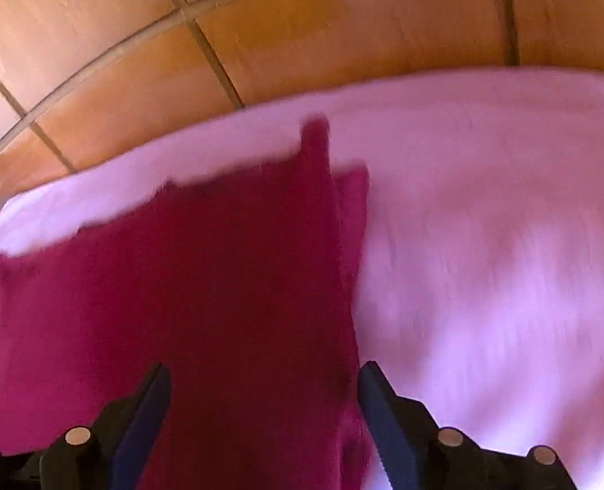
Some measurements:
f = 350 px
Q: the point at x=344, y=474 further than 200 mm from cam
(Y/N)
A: N
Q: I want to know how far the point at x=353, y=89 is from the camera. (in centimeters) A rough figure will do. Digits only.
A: 35
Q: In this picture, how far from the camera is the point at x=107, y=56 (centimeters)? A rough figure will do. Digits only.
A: 37
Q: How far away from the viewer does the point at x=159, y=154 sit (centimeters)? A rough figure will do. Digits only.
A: 41
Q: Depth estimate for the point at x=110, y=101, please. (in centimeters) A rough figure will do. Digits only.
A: 44
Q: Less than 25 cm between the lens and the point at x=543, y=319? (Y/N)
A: Y
